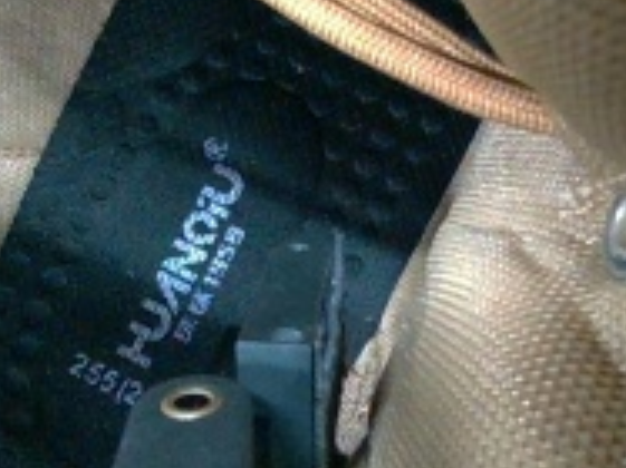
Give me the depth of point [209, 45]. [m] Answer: Point [209, 45] sits about 0.145 metres away.
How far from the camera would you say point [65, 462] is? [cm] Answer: Somewhere near 14.3 centimetres.
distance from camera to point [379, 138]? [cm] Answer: It's about 14.5 centimetres away.
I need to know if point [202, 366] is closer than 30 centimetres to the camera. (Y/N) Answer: Y
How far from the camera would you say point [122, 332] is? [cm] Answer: The camera is 14.3 centimetres from point [122, 332].
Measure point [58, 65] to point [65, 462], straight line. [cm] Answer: The distance is about 7.5 centimetres.
